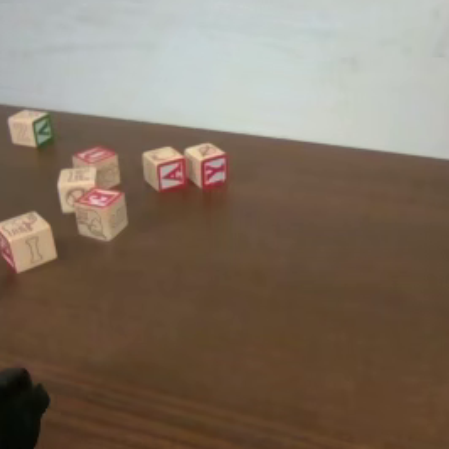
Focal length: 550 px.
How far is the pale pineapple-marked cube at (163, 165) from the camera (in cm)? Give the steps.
True size: about 4.0 cm
Endpoints: (163, 147), (163, 189)
Size in the image = 189 - 147 = 42 px
Depth = focal length * true size / size in the image = 550 * 4.0 / 42 = 52.4 cm
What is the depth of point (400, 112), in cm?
60.6
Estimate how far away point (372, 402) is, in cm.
31.2
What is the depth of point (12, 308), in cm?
36.8
